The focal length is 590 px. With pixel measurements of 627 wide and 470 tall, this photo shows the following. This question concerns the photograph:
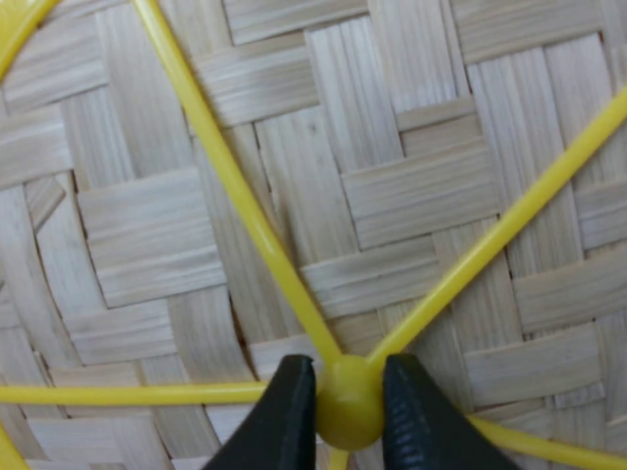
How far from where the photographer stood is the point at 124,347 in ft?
0.448

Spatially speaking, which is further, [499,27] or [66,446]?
[66,446]

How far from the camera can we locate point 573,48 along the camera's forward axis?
4.58 inches

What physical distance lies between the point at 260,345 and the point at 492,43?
0.079 meters

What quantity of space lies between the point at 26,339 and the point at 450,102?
109 millimetres

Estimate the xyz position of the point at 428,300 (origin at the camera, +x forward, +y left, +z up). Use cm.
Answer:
(12.5, -2.4, -1.4)

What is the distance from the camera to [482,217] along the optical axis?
0.123 m

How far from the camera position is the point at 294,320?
129mm

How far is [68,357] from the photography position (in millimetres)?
140

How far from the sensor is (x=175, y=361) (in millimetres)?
136

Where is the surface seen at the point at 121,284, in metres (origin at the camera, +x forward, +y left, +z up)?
(0.132, 0.042, -0.011)

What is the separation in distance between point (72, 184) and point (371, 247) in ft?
0.217

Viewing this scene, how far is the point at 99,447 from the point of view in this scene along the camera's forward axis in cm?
14.5

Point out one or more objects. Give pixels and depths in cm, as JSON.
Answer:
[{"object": "lid", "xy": [158, 228], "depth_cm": 12.9}]

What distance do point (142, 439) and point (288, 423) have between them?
7.0 cm

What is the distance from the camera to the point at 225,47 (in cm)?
12.0
